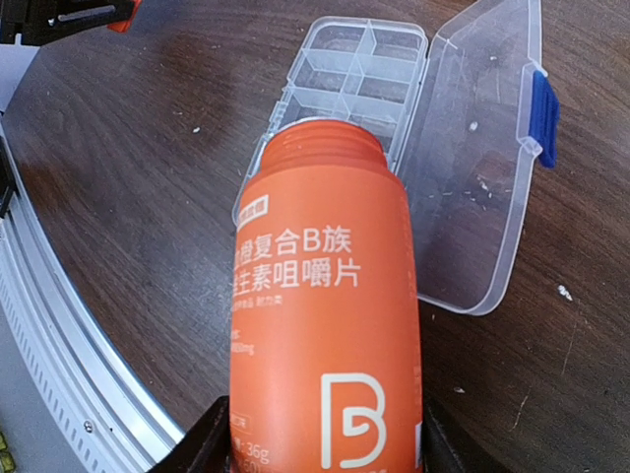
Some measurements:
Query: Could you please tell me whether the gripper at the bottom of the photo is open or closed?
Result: Closed around an orange bottle
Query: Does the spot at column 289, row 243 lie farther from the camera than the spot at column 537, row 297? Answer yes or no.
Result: no
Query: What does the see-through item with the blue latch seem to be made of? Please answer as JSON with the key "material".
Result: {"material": "clear plastic"}
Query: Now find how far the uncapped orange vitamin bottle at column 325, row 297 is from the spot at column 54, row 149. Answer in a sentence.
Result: The real-world distance between the spot at column 54, row 149 and the uncapped orange vitamin bottle at column 325, row 297 is approximately 35.3 cm.
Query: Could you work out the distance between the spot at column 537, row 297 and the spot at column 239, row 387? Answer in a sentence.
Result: The distance separating the spot at column 537, row 297 and the spot at column 239, row 387 is roughly 12.7 cm.
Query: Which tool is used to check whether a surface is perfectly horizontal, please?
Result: A spirit level
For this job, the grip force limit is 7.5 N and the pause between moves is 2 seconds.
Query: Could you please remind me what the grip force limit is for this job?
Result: 7.5 N
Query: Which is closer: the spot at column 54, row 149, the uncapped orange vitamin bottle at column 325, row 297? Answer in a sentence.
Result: Depth-wise, of the spot at column 54, row 149 and the uncapped orange vitamin bottle at column 325, row 297, the nearer is the uncapped orange vitamin bottle at column 325, row 297.
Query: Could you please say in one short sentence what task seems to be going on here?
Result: Vitamin tablets seem to be getting transferred from a bottle into a compartment box.
